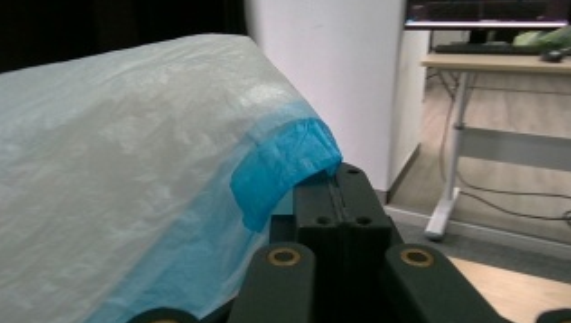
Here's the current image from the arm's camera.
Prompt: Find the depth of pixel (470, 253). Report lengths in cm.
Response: 153.8

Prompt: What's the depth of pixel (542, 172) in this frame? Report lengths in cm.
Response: 217.8

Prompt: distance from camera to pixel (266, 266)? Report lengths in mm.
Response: 67

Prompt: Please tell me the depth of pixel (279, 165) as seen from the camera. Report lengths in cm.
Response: 11.3

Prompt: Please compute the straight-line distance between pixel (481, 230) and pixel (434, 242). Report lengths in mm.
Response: 227

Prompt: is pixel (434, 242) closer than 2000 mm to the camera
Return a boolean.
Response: true

